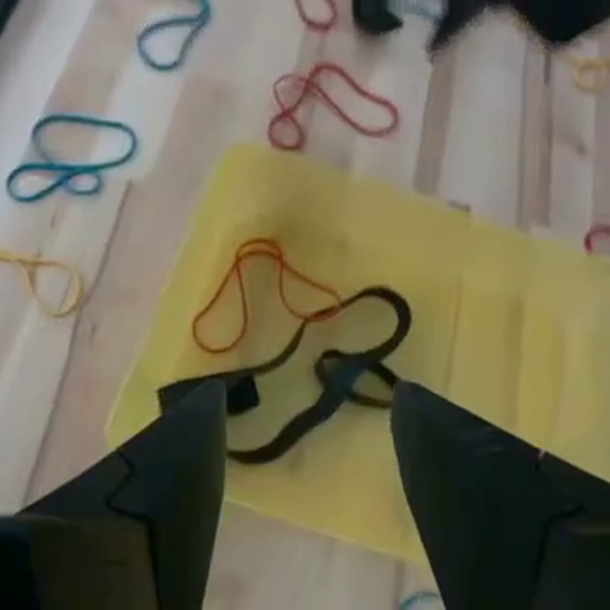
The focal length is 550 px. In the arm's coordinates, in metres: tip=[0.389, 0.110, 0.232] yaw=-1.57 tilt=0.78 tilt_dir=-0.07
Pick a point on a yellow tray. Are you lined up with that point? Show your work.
Yellow tray: at (526, 344)
Spot straight below the gripper: (255, 504)
Error right in the picture ≈ 0.173 m
Error up in the picture ≈ 0.097 m
Picture right, in the arm's axes = (cos(yaw), sin(yaw)) = (cos(-1.57), sin(-1.57)) = (0.001, -1.000)
Picture up, in the arm's axes = (-sin(yaw), cos(yaw)) = (1.000, 0.001)
Move = error right × picture right + error up × picture up = 0.173 × (0.001, -1.000) + 0.097 × (1.000, 0.001) = (0.097, -0.173) m
Goal = tip + move = (0.389, 0.110) + (0.097, -0.173) = (0.486, -0.063) m
Length of the move = √(0.097² + (-0.173)²) = 0.198 m
Lined up (within 0.02 m)? 0.198 ≥ 0.02, so no
